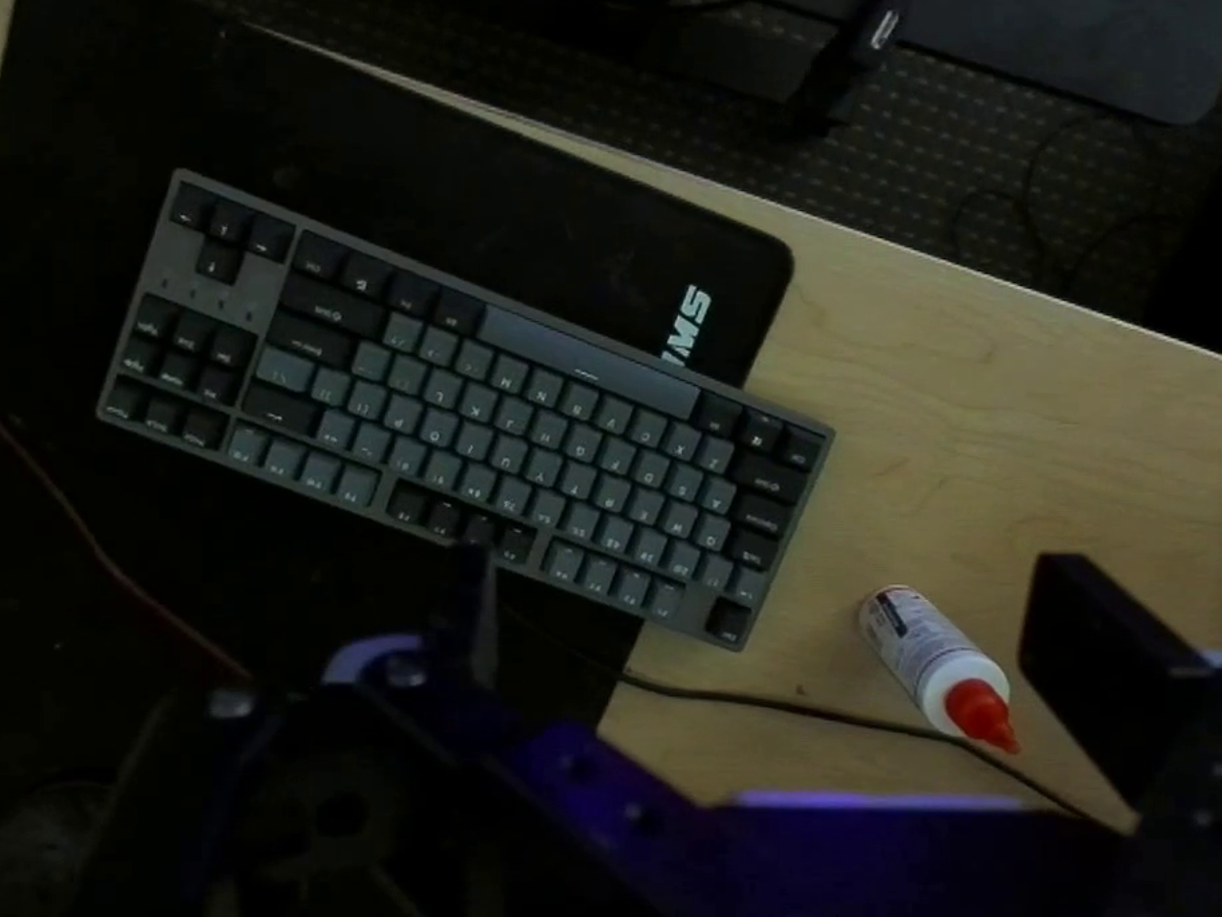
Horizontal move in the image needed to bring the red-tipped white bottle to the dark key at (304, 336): left.
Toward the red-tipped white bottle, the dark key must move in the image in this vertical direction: down.
